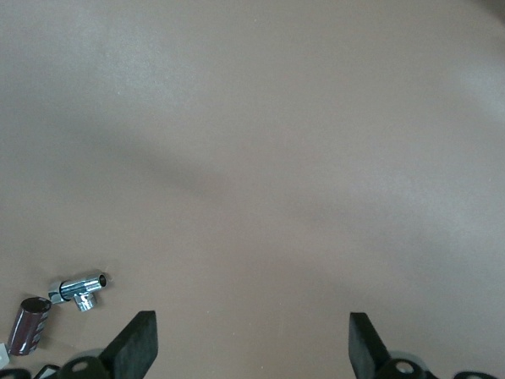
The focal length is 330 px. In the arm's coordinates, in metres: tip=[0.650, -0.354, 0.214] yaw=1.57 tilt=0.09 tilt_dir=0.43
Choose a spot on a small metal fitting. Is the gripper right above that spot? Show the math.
Small metal fitting: at (78, 289)
Going straight down, the gripper lands at: (257, 229)
Offset right in the picture ≈ -0.206 m
Offset up in the picture ≈ -0.061 m
Picture right, in the arm's axes = (cos(yaw), sin(yaw)) = (cos(1.57), sin(1.57)) = (0.001, 1.000)
Picture up, in the arm's axes = (-sin(yaw), cos(yaw)) = (-1.000, 0.001)
Move = offset right · picture right + offset up · picture up = -0.206 · (0.001, 1.000) + (-0.061) · (-1.000, 0.001) = (0.061, -0.206) m
Goal = tip + move = (0.650, -0.354) + (0.061, -0.206) = (0.711, -0.560) m
Length of the move = √(0.061² + (-0.206)²) = 0.215 m
Lined up (within 0.02 m)? 0.215 ≥ 0.02, so no
